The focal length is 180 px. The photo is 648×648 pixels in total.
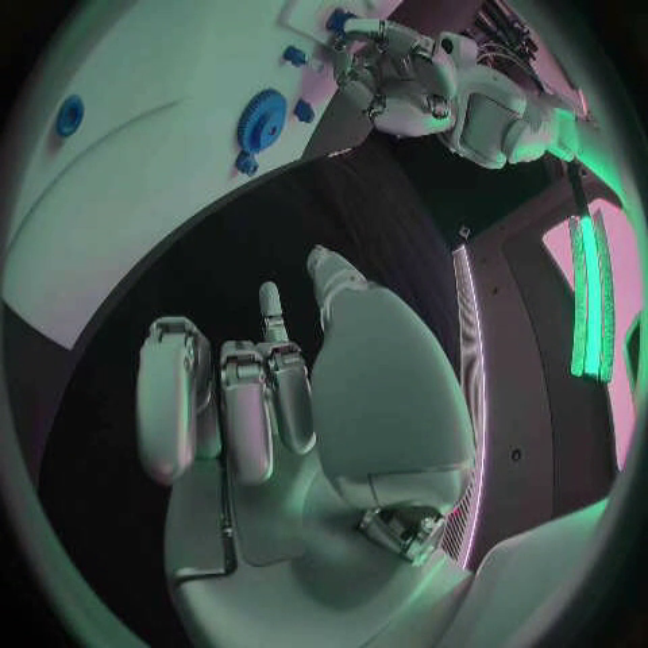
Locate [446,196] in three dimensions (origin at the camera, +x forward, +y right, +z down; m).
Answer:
(1.824, 1.680, -1.349)

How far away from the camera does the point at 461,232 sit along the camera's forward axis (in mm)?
1898

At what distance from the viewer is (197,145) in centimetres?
10.2

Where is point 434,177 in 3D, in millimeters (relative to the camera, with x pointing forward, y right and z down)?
(1800, 1506, -1535)

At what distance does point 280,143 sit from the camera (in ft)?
0.675

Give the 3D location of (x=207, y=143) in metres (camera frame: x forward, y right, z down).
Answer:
(0.110, -0.097, -0.125)

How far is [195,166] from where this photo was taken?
0.117 meters

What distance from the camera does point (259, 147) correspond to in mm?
151

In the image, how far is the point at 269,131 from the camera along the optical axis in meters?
0.141

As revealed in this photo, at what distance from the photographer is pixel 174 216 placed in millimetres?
136

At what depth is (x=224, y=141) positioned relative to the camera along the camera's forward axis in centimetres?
12.5

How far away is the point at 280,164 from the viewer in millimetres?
254
